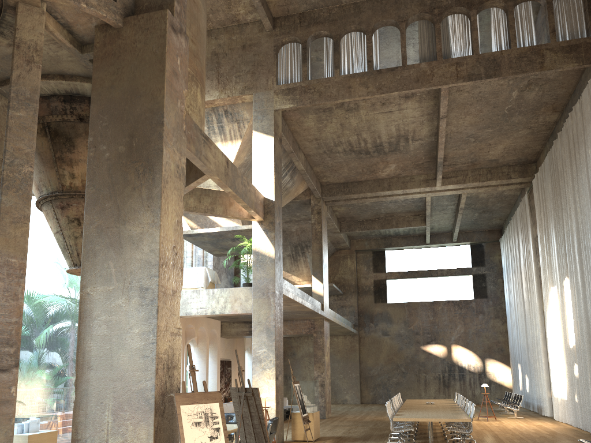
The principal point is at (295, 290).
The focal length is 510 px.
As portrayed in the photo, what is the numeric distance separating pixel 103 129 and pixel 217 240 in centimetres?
1043

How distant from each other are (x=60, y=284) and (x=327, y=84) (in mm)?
48483

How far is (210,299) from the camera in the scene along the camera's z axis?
45.1 ft

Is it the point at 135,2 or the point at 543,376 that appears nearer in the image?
the point at 135,2

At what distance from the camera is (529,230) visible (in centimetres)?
1985

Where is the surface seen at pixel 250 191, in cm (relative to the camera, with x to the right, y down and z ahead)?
(-110, -239, 1226)

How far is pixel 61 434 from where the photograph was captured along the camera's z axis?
142ft

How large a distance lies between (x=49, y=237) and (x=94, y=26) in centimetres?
5173

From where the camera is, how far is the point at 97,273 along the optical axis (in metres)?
6.28

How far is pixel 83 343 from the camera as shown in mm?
6180

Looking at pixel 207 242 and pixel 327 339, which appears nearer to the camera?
pixel 207 242

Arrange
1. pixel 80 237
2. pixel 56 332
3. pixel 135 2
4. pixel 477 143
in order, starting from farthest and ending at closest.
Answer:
pixel 56 332 > pixel 477 143 > pixel 80 237 > pixel 135 2

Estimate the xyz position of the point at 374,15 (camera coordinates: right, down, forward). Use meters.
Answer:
(2.10, -7.25, 13.40)

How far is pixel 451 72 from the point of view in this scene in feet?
41.5

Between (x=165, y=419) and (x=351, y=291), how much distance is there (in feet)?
77.5

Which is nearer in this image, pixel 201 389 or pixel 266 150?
pixel 266 150

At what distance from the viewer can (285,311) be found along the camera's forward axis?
1742cm

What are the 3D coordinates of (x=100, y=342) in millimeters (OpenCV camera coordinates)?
(-2359, 632, 6125)

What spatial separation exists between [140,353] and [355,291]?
933 inches

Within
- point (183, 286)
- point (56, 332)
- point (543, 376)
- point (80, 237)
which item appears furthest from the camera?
point (56, 332)

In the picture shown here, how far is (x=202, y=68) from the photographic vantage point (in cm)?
1017

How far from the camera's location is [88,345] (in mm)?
6157

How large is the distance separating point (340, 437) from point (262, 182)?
23.6 ft
